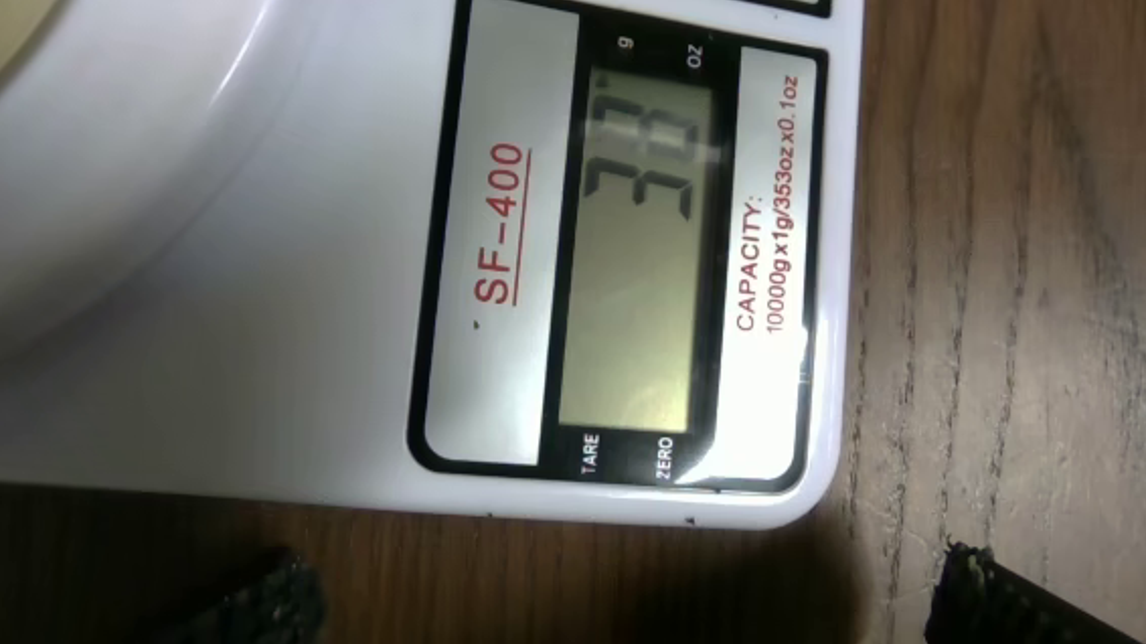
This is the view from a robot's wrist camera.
**Question:** How far should the jaws open to grab the display at (648, 136)?
**Answer:** 1.8 cm

**Question:** Need to know how long the display at (648, 136) is before moving on.
**Answer:** 5.2 cm

**Question:** Tell me how far into the scene the display at (648, 136) sits, measured from the camera.
**Answer:** 9.7 cm

**Question:** How far does the scale at (428, 268) lie from the point of view of this shot?
**Answer:** 9.0 cm

